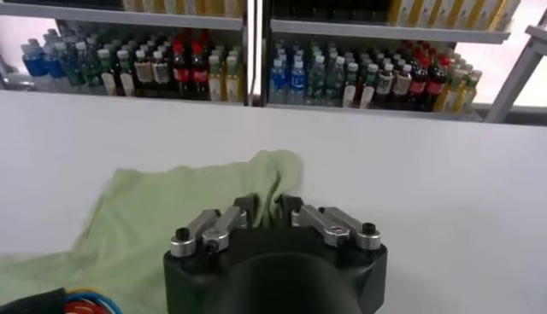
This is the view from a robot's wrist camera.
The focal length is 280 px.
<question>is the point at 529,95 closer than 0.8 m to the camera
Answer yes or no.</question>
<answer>No</answer>
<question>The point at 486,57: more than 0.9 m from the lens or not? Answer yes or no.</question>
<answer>Yes</answer>
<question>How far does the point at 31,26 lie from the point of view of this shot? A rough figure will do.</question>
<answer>1.2 m</answer>
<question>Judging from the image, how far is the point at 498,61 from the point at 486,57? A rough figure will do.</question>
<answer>0.1 m</answer>
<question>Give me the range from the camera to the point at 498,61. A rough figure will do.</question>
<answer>1.6 m</answer>
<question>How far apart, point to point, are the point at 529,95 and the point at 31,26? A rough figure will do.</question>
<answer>2.8 m</answer>
